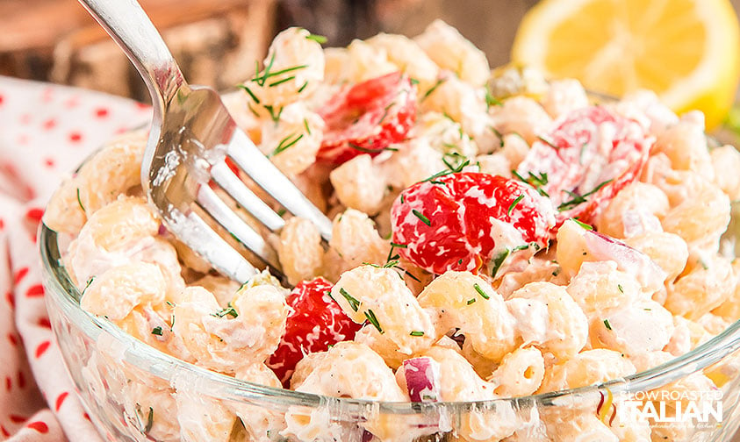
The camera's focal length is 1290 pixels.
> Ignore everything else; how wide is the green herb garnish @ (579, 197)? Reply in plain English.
That'd be about 0.3 cm.
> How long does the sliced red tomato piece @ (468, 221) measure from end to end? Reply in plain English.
close to 2.7 cm
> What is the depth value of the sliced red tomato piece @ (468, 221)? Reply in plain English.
It's 22.1 cm away.
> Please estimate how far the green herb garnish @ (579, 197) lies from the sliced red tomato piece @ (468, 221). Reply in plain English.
roughly 3.2 cm
